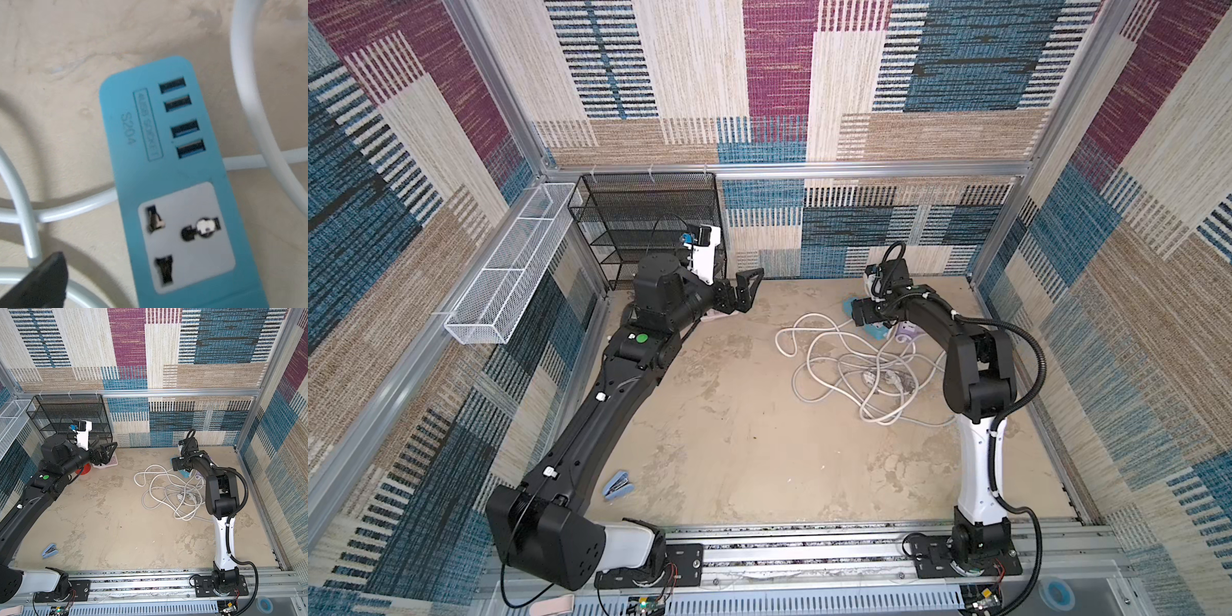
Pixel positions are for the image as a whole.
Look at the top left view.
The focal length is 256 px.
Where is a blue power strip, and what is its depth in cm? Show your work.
Pixel: (171, 154)
Endpoints: (125, 237), (237, 203)
Span in the image = √((237 - 125)² + (237 - 203)²) = 117 px
Actual span ≈ 4.6 cm
Depth = focal length · actual span / span in the image = 256 · 4.6 / 117 = 10.1 cm
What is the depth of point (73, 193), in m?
0.152
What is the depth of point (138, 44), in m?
0.163
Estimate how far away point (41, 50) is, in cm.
16.3
